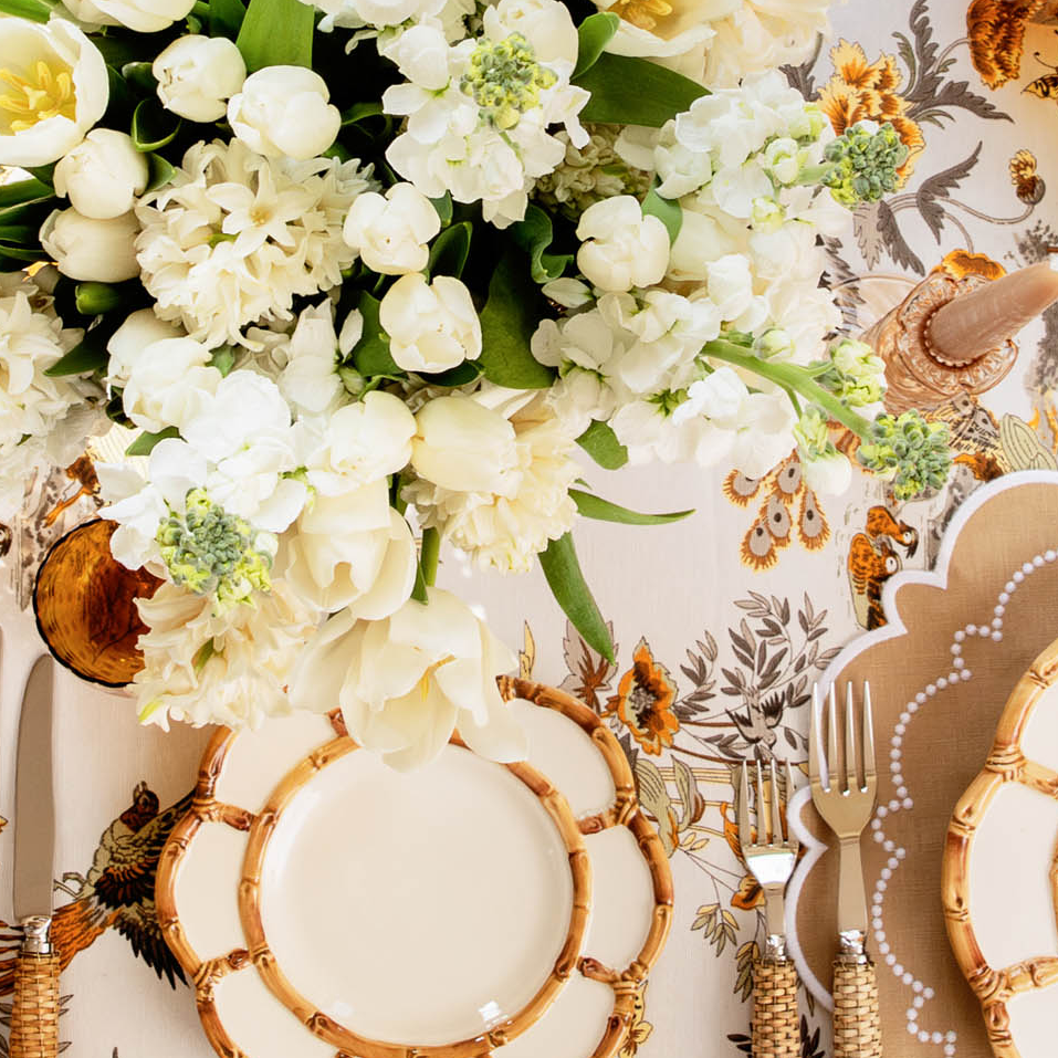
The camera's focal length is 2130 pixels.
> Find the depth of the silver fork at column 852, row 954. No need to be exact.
36 in.
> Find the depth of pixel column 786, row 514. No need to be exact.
37 in.
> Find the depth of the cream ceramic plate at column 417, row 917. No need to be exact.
36 in.
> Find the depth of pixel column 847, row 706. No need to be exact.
37 in.
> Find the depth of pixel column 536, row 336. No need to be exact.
26 in.
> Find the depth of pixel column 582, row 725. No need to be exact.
36 in.
